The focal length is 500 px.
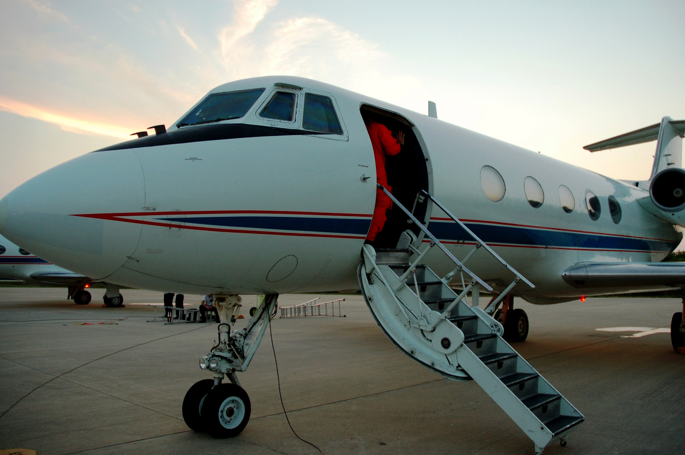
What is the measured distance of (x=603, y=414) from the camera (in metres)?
5.86

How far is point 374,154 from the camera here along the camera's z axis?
18.0 feet

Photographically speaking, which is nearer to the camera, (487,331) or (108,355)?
(487,331)

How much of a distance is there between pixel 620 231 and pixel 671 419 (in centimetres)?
588

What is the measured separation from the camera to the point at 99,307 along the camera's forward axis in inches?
875

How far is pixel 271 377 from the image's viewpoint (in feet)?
25.5

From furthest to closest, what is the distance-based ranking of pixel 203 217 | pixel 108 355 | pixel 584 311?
pixel 584 311, pixel 108 355, pixel 203 217

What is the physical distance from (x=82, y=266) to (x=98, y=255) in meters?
0.16

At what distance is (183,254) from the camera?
164 inches

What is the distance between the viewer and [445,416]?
19.0 ft

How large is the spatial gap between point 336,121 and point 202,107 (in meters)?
1.41

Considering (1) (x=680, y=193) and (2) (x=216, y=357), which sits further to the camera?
(1) (x=680, y=193)

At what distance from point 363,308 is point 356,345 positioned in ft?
42.4

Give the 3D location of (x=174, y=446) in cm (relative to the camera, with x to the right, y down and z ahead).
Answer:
(-155, 202, 465)

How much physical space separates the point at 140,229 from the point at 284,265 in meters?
1.34

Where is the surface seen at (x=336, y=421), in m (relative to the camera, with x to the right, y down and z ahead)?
(-0.07, 2.12, 5.48)

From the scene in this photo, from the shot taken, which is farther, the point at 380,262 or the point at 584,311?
the point at 584,311

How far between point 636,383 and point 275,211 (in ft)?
21.1

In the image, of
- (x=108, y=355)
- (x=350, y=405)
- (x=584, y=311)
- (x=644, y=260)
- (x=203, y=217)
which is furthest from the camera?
(x=584, y=311)

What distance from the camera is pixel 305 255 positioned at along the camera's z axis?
4.80m

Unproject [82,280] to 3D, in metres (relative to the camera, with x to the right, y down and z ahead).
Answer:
(-11.28, 2.29, 21.73)

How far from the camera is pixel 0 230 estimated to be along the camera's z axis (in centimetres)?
376

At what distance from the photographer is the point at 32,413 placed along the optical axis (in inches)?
226
